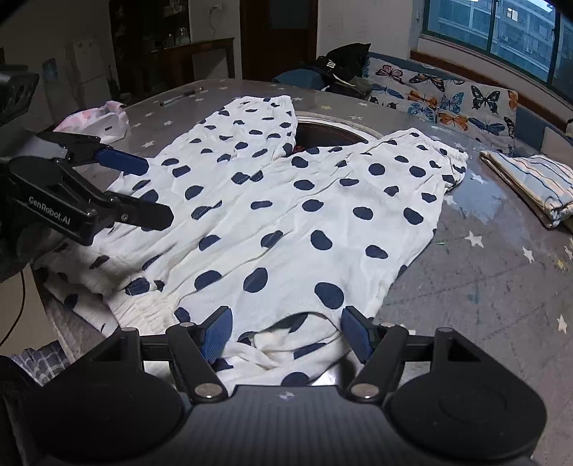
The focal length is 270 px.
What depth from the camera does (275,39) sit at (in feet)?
6.705

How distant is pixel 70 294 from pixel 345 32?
2.355 meters

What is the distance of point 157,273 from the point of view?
181 mm

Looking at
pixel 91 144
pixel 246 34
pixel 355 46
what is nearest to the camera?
pixel 91 144

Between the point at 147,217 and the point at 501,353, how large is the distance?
0.281 metres

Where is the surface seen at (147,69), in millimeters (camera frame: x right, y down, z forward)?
(-2227, -2878, 3119)

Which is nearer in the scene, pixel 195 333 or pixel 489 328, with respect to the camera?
pixel 195 333

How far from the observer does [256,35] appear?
2048 millimetres

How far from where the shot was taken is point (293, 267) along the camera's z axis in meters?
0.189

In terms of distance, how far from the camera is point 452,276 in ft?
0.641

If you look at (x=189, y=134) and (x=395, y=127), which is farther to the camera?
(x=395, y=127)

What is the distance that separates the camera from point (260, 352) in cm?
14.6

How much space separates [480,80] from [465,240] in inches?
89.93

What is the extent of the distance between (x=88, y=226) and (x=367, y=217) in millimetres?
221

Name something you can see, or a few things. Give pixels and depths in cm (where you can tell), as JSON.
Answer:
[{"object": "waistband", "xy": [143, 308], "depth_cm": 15.9}, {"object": "black bag", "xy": [340, 63]}]

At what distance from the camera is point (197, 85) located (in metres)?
0.685

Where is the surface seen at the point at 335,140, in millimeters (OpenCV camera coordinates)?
(75, -163, 373)

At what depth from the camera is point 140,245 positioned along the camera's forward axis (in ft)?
0.661
